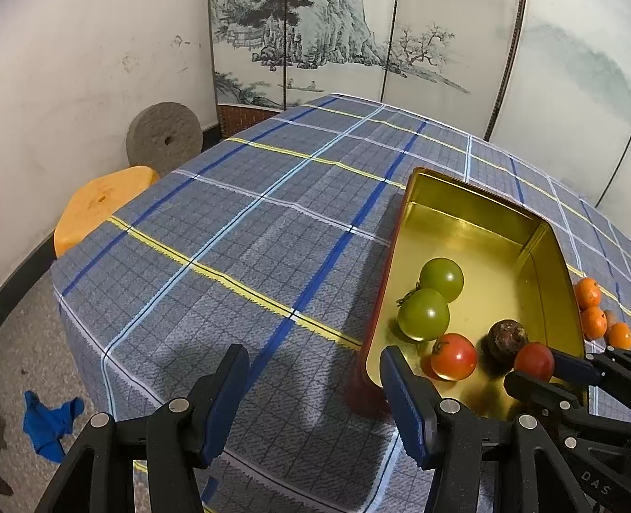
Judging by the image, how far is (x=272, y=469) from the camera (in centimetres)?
12.5

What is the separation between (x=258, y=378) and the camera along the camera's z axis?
0.549ft

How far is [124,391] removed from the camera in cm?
14.7

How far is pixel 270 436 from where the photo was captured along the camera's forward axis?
140 millimetres

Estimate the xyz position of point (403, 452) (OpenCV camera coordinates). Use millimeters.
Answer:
(55, 119, 137)

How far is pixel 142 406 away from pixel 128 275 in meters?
0.125

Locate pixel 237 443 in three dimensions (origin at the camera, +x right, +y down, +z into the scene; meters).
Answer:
(-0.046, 0.109, 0.134)

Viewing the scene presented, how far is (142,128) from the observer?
1112 mm

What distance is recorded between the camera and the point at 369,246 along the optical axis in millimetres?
256

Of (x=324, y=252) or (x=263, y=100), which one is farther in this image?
(x=263, y=100)

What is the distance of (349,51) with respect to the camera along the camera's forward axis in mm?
965

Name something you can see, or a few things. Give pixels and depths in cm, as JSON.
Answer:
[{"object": "painted folding screen", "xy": [335, 34], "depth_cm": 93.4}, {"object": "grey millstone disc", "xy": [165, 133], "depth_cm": 124.1}, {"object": "woven blue-grey plaid tablecloth", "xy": [229, 250], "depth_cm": 24.1}, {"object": "orange stool", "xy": [100, 204], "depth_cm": 54.8}]

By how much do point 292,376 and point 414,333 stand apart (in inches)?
3.33

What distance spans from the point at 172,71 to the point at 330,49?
852 millimetres

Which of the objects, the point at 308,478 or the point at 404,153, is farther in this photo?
the point at 404,153

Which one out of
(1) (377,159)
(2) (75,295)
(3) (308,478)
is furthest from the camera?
(1) (377,159)

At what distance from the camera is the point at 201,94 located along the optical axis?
4.523ft

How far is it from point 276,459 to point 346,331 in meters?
0.101
